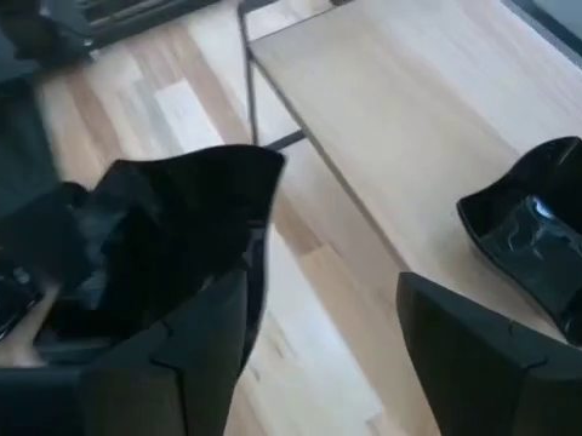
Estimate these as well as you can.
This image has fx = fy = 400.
Question: Would moving the gripper 25 centimeters in its pointing direction leave it still before the pointed black dish at (571, 230)?
Answer: no

Question: Sideways distance, fingertips to the pointed black dish at (571, 230)?
Answer: 14.5 centimeters right

